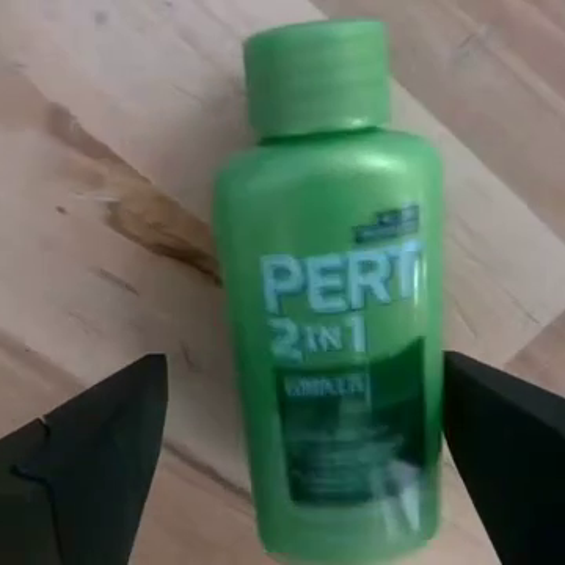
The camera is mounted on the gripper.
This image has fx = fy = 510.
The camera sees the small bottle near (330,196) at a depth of 8 cm.
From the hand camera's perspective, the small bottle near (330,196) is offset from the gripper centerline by 4 cm up.
